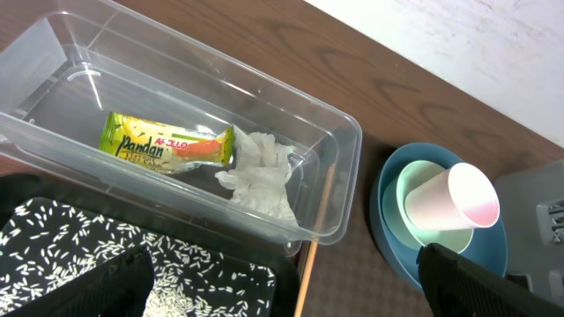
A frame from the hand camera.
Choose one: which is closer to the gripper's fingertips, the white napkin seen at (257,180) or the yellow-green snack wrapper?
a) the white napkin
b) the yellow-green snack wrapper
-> a
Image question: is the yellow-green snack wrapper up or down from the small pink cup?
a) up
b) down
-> a
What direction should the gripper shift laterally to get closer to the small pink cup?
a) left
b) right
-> b
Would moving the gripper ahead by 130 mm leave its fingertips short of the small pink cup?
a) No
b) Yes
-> b
